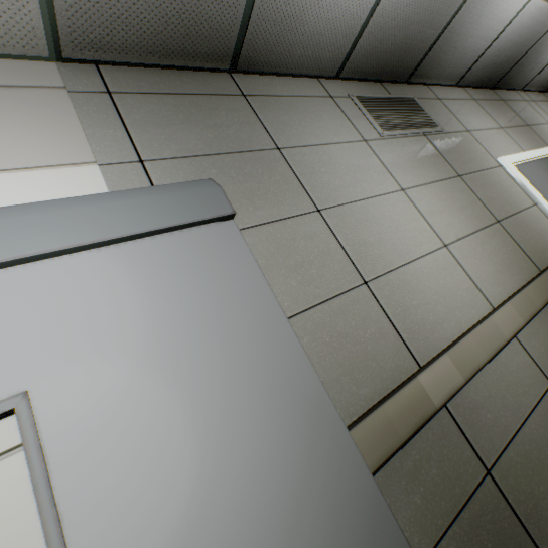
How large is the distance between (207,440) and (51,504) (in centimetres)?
39

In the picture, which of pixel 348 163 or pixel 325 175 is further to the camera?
pixel 348 163

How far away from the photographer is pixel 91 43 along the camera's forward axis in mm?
1617

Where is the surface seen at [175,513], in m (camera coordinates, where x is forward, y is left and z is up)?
(0.93, 0.27, -0.65)

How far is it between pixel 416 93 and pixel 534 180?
4.94 ft

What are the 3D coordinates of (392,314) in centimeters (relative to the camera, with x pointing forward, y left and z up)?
(165, -61, -21)

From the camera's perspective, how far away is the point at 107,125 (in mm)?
1567

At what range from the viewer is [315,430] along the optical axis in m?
1.17

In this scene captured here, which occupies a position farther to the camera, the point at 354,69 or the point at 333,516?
the point at 354,69

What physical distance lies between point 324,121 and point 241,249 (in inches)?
56.5

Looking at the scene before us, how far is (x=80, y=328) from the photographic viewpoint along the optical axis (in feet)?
3.45

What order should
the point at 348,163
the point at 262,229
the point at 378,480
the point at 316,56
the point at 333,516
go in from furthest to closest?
the point at 316,56, the point at 348,163, the point at 262,229, the point at 378,480, the point at 333,516

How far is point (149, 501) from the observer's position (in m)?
0.92

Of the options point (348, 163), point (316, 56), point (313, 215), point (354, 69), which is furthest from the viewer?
point (354, 69)

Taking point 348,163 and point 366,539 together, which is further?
point 348,163

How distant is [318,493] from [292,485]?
9 centimetres

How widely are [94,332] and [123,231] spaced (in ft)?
1.22

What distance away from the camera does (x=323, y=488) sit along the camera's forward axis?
109 centimetres

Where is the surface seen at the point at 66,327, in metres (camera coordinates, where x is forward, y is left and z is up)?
(1.04, 0.64, -0.16)

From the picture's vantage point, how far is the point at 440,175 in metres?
2.53

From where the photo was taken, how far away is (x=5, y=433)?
952 mm

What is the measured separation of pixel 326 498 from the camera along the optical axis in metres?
1.08

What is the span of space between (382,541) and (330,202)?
152cm
